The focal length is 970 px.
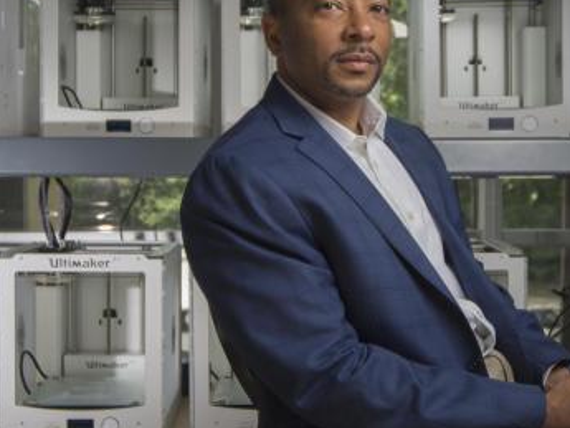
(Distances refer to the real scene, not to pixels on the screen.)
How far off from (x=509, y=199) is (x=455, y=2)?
3.44ft

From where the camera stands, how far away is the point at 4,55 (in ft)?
6.68

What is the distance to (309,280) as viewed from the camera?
1213 mm

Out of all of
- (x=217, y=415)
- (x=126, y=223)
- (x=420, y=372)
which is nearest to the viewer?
(x=420, y=372)

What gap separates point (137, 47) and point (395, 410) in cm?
135

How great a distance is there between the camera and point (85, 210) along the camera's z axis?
3360 millimetres

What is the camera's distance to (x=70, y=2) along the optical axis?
213 cm

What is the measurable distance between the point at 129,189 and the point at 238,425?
156 cm

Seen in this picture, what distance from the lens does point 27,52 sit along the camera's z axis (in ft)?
7.46

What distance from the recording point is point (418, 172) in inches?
61.6

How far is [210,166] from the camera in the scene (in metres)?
1.27

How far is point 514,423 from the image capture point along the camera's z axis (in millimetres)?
1227

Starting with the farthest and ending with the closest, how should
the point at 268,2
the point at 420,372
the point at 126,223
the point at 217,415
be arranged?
the point at 126,223 > the point at 217,415 > the point at 268,2 > the point at 420,372

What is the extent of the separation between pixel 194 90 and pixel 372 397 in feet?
3.44

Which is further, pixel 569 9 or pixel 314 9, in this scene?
pixel 569 9

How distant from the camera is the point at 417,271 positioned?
1.30 metres

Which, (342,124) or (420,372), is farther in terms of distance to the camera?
(342,124)

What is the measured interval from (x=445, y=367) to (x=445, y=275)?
0.24 meters

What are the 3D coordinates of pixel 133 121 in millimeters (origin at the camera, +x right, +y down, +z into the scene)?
(-322, -196, 2031)

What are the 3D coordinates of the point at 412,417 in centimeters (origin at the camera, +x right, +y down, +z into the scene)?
(15, 25, 118)

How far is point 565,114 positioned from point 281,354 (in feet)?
3.59

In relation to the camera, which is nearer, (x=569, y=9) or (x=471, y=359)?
(x=471, y=359)

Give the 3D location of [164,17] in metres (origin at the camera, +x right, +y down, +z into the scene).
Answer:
(-0.28, -0.46, 2.26)
